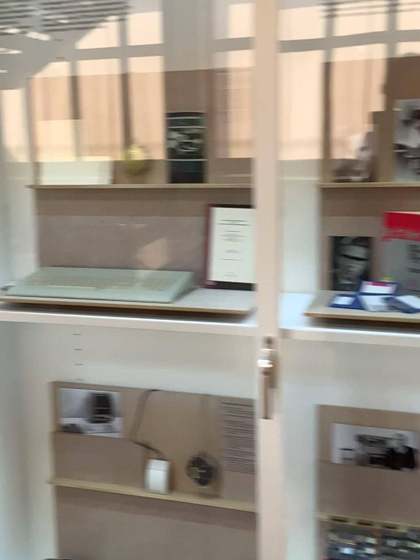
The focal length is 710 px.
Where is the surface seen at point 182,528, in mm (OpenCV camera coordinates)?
(-86, 764, 2221)

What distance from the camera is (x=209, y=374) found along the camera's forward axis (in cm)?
208

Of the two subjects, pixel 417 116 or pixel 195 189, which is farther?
pixel 195 189

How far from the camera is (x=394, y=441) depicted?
2.02 m

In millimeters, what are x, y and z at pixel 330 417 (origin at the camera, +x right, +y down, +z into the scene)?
(340, 391, 2060)

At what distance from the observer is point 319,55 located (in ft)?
6.07

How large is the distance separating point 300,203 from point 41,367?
0.99 metres

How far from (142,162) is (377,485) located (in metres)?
1.12

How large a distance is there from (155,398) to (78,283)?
1.45 ft

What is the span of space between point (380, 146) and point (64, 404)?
4.06 ft

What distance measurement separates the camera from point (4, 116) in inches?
82.5

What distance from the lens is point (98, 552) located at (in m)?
2.32

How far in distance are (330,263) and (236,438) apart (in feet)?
1.93

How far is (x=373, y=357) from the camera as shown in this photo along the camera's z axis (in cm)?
201

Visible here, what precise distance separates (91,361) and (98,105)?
78 cm

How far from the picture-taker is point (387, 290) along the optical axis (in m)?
1.80

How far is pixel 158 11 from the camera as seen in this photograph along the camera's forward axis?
193 centimetres

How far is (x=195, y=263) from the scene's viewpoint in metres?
1.99

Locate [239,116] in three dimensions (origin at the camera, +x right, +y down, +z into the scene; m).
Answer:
(0.08, -0.44, 1.89)
